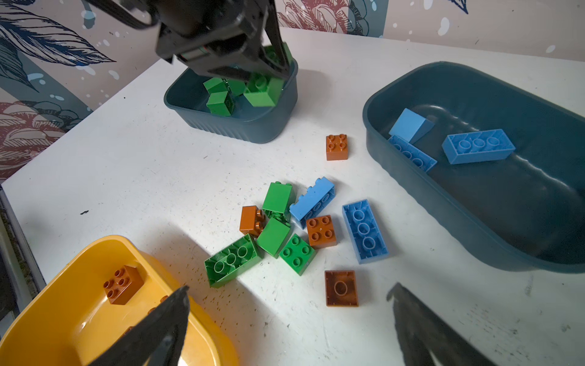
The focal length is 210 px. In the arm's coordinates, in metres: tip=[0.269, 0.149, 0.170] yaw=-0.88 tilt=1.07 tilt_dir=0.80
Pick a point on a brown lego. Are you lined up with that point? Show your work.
Brown lego: at (340, 280)
Where the gripper would land if it went straight down: (319, 315)
Offset right in the image ≈ 0.027 m
Offset up in the image ≈ 0.030 m
Image right, in the arm's axes = (cos(yaw), sin(yaw)) = (cos(-0.88), sin(-0.88)) = (0.637, -0.771)
Image up, in the arm's axes = (-sin(yaw), cos(yaw)) = (0.771, 0.637)
Move = offset right × image right + offset up × image up = 0.027 × (0.637, -0.771) + 0.030 × (0.771, 0.637) = (0.040, -0.002) m
Target = tip + move = (0.269, 0.149) + (0.040, -0.002) = (0.309, 0.147) m
Length of the move = √(0.040² + (-0.002)²) = 0.040 m
Lined up (within 0.02 m)? 0.040 ≥ 0.02, so no
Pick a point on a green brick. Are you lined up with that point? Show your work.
Green brick: at (297, 253)
Where the gripper would land if it went straight down: (319, 315)
Offset right in the image ≈ -0.018 m
Offset up in the image ≈ 0.058 m
Image right, in the arm's axes = (cos(yaw), sin(yaw)) = (cos(-0.88), sin(-0.88)) = (0.637, -0.771)
Image up, in the arm's axes = (-sin(yaw), cos(yaw)) = (0.771, 0.637)
Move = offset right × image right + offset up × image up = -0.018 × (0.637, -0.771) + 0.058 × (0.771, 0.637) = (0.033, 0.051) m
Target = tip + move = (0.269, 0.149) + (0.033, 0.051) = (0.302, 0.200) m
Length of the move = √(0.033² + 0.051²) = 0.061 m
Lined up (within 0.02 m)? 0.061 ≥ 0.02, so no
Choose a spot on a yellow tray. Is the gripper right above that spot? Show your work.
Yellow tray: at (70, 324)
Where the gripper would land if it went straight down: (319, 315)
Offset right in the image ≈ -0.311 m
Offset up in the image ≈ -0.004 m
Image right, in the arm's axes = (cos(yaw), sin(yaw)) = (cos(-0.88), sin(-0.88)) = (0.637, -0.771)
Image up, in the arm's axes = (-sin(yaw), cos(yaw)) = (0.771, 0.637)
Move = offset right × image right + offset up × image up = -0.311 × (0.637, -0.771) + (-0.004) × (0.771, 0.637) = (-0.201, 0.237) m
Target = tip + move = (0.269, 0.149) + (-0.201, 0.237) = (0.068, 0.386) m
Length of the move = √((-0.201)² + 0.237²) = 0.311 m
Lined up (within 0.02 m)? 0.311 ≥ 0.02, so no
